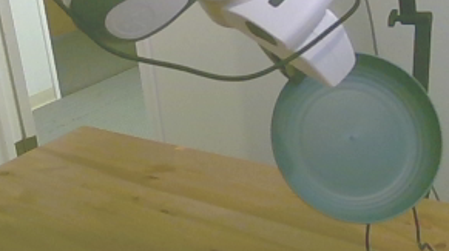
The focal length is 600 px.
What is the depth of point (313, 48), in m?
0.510
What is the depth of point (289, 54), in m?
0.567
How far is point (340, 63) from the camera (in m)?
0.533
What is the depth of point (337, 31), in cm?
51.5
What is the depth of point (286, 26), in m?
0.494
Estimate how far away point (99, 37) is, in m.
0.484
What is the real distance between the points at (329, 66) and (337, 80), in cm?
2.3
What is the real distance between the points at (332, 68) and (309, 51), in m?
0.035
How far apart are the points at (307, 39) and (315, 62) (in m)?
0.022
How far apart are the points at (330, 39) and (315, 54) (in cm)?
1.9
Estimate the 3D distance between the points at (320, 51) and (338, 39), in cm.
2.1
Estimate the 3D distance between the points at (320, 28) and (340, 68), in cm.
4.9
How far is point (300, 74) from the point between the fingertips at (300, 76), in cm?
2.3
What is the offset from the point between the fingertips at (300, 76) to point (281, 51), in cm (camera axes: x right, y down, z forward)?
-4.2, -2.7, -11.4
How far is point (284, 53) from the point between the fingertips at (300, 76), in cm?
12.7
